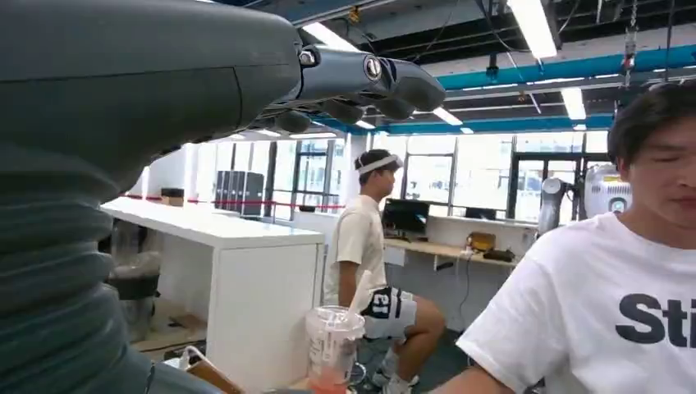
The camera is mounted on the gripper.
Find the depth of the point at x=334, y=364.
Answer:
It's about 56.3 centimetres away.
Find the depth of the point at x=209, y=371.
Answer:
It's about 33.9 centimetres away.
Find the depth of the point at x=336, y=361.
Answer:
It's about 56.3 centimetres away.
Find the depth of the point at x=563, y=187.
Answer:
It's about 152.8 centimetres away.
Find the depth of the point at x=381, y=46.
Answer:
It's about 336.7 centimetres away.
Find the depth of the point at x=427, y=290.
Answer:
It's about 248.3 centimetres away.
